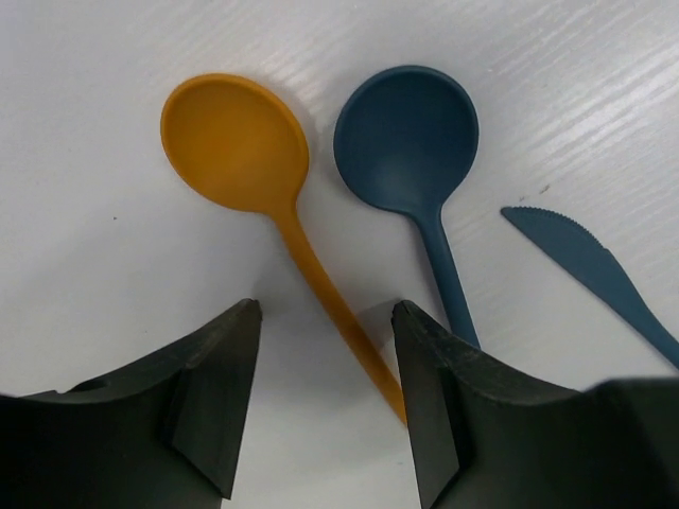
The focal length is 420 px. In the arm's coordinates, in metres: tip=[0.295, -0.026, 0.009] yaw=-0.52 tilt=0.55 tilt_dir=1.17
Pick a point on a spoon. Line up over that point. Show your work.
Spoon: at (406, 132)
Spot straight below the gripper: (326, 305)
Gap right in the picture ≈ 0.027 m
Gap up in the picture ≈ 0.060 m
Picture right, in the arm's axes = (cos(yaw), sin(yaw)) = (cos(-0.52), sin(-0.52)) = (0.868, -0.497)
Picture up, in the arm's axes = (-sin(yaw), cos(yaw)) = (0.497, 0.868)
Move = gap right × picture right + gap up × picture up = 0.027 × (0.868, -0.497) + 0.060 × (0.497, 0.868) = (0.053, 0.039) m
Target = tip + move = (0.295, -0.026) + (0.053, 0.039) = (0.348, 0.013) m
Length of the move = √(0.053² + 0.039²) = 0.066 m
Lined up already (within 0.02 m)? 0.066 ≥ 0.02, so no
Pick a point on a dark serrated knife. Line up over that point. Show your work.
Dark serrated knife: at (564, 241)
Spot straight below the gripper: (326, 305)
Gap right in the picture ≈ 0.081 m
Gap up in the picture ≈ 0.024 m
Picture right, in the arm's axes = (cos(yaw), sin(yaw)) = (cos(-0.52), sin(-0.52)) = (0.868, -0.497)
Picture up, in the arm's axes = (-sin(yaw), cos(yaw)) = (0.497, 0.868)
Move = gap right × picture right + gap up × picture up = 0.081 × (0.868, -0.497) + 0.024 × (0.497, 0.868) = (0.082, -0.019) m
Target = tip + move = (0.295, -0.026) + (0.082, -0.019) = (0.377, -0.045) m
Length of the move = √(0.082² + (-0.019)²) = 0.084 m
Lined up already (within 0.02 m)? 0.084 ≥ 0.02, so no
